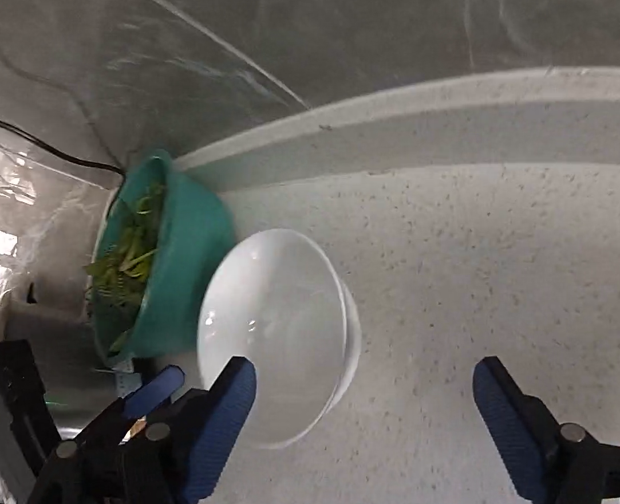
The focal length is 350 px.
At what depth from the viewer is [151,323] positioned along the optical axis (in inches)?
9.31

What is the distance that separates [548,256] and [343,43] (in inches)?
6.09

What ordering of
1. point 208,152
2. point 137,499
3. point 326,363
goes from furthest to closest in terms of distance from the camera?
1. point 208,152
2. point 326,363
3. point 137,499

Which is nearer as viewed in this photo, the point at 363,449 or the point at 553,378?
the point at 553,378

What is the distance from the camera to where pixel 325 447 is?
20.2 cm

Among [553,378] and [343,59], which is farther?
[343,59]

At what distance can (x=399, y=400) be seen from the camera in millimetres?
176

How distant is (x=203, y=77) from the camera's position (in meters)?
0.225

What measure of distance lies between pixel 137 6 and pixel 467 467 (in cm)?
33.1

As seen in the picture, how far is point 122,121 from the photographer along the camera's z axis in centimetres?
32.0

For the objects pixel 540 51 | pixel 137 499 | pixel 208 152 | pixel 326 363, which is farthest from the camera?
pixel 208 152

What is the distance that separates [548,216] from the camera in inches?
6.03

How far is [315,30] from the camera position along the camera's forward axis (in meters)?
0.161

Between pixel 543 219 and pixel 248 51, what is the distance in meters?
0.197

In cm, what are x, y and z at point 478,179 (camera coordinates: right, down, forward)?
(9.7, -4.3, 18.5)

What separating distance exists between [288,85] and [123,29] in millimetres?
135

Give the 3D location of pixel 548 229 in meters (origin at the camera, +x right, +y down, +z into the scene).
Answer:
(0.122, -0.013, 0.152)

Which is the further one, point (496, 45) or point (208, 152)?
point (208, 152)

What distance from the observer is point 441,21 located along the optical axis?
5.03 inches

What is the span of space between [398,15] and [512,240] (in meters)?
0.129

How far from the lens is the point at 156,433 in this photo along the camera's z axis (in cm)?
7.3

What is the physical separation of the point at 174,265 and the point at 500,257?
0.215 meters

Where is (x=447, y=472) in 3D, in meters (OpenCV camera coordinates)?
(0.067, 0.114, 0.145)
